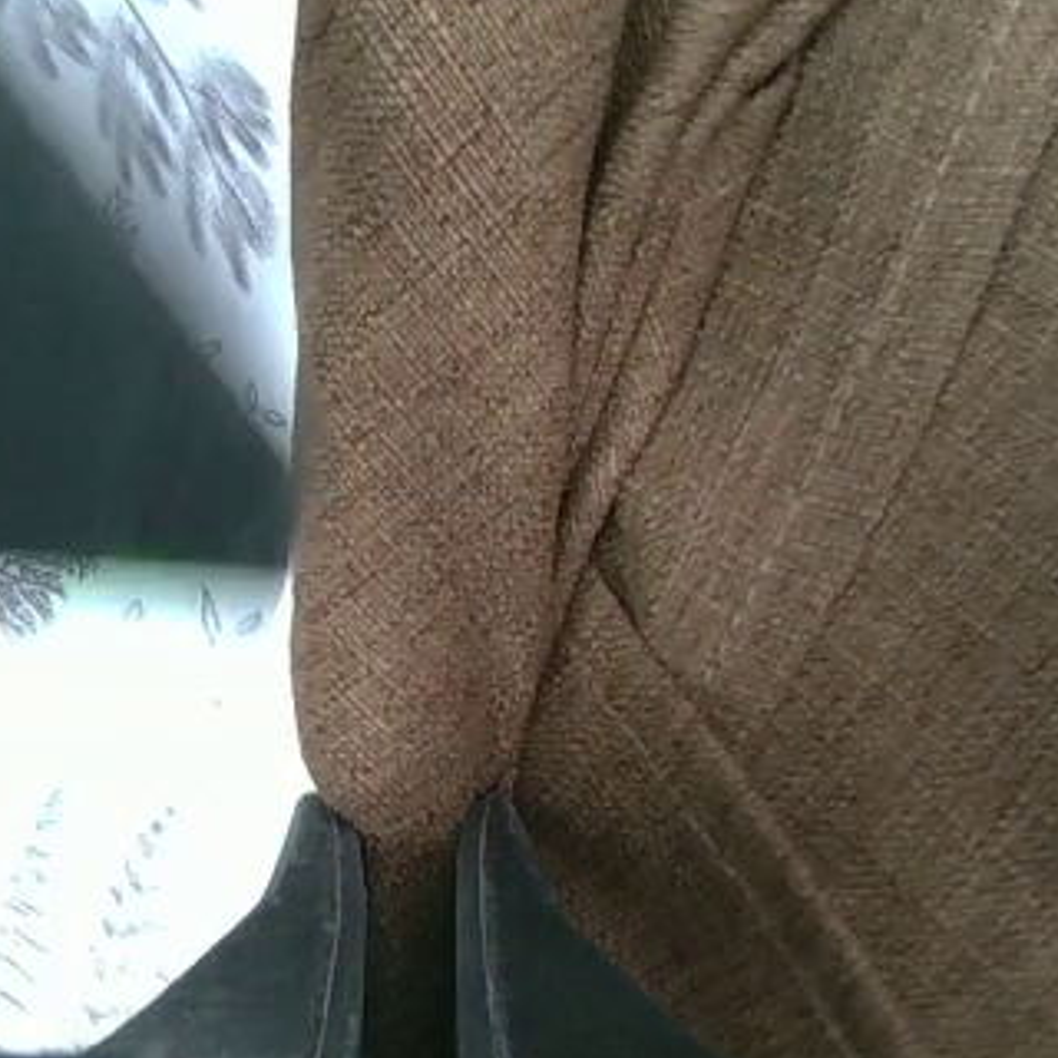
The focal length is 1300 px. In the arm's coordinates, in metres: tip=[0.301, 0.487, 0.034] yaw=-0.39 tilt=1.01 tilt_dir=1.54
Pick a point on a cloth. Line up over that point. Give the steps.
Cloth: at (891, 431)
Spot straight below the gripper: (486, 820)
Gap right in the picture ≈ 0.050 m
Gap up in the picture ≈ 0.043 m
Picture right, in the arm's axes = (cos(yaw), sin(yaw)) = (cos(-0.39), sin(-0.39)) = (0.925, -0.380)
Picture up, in the arm's axes = (-sin(yaw), cos(yaw)) = (0.380, 0.925)
Move = gap right · picture right + gap up · picture up = 0.050 · (0.925, -0.380) + 0.043 · (0.380, 0.925) = (0.063, 0.021) m
New position = tip + move = (0.301, 0.487) + (0.063, 0.021) = (0.364, 0.508) m
Length of the move = √(0.063² + 0.021²) = 0.066 m
Lined up already (within 0.02 m)? 0.066 ≥ 0.02, so no
